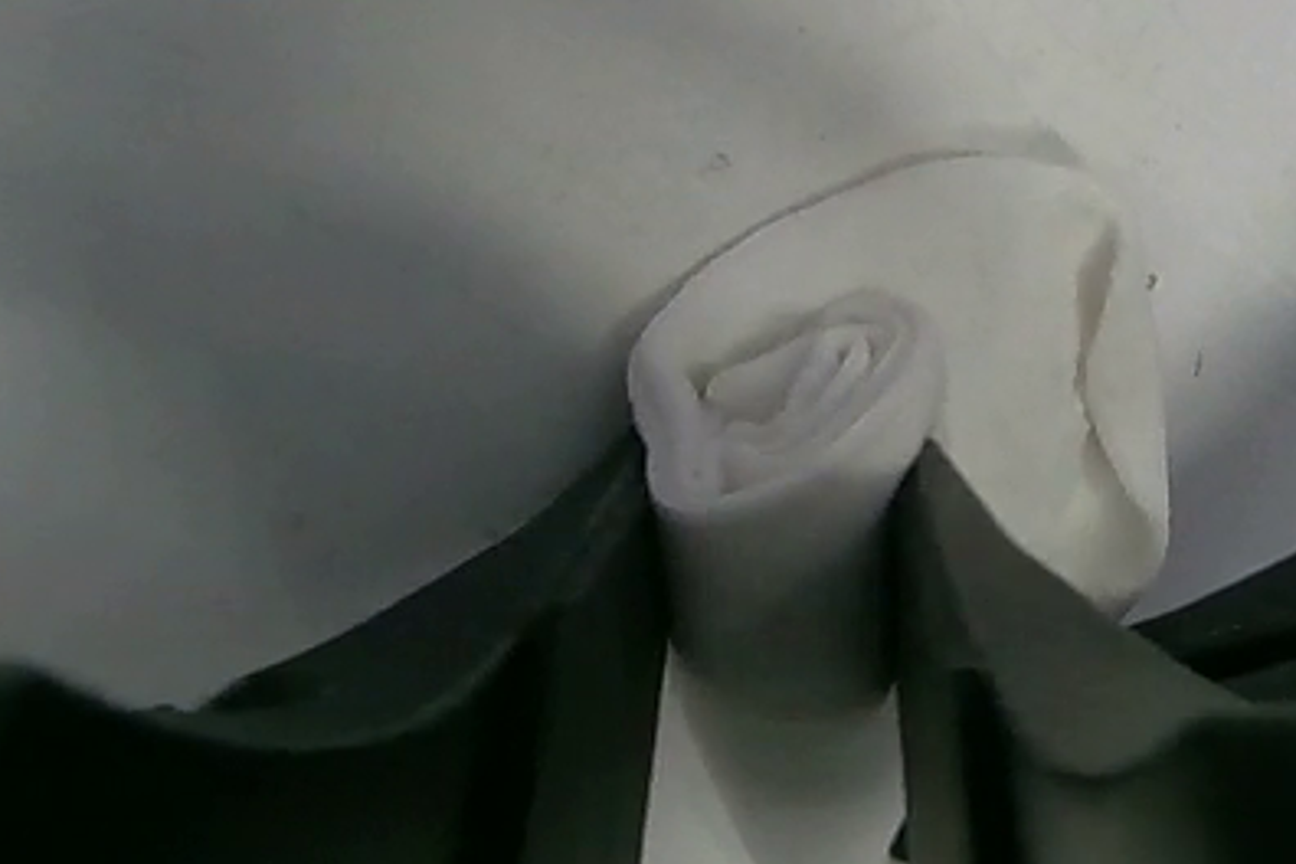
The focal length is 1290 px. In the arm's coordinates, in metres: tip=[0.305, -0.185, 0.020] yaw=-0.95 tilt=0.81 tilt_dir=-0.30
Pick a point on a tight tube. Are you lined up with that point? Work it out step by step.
Tight tube: pixel (787, 443)
Going straight down, the gripper lands at: (721, 417)
Gap right in the picture: about -0.010 m, after correcting for the viewing angle (in raw pixels, the point is right of the landing spot)
Gap up in the picture: about 0.012 m, after correcting for the viewing angle (in raw pixels, the point is below the landing spot)
Picture right, in the arm's axes = (cos(yaw), sin(yaw)) = (cos(-0.95), sin(-0.95)) = (0.582, -0.813)
Picture up, in the arm's axes = (-sin(yaw), cos(yaw)) = (0.813, 0.582)
Move = gap right * picture right + gap up * picture up = -0.010 * (0.582, -0.813) + 0.012 * (0.813, 0.582) = (0.004, 0.015) m
Target = tip + move = (0.305, -0.185) + (0.004, 0.015) = (0.309, -0.170) m
Length of the move = sqrt(0.004^2 + 0.015^2) = 0.016 m
Lined up (within 0.02 m)? 0.016 < 0.02, so yes
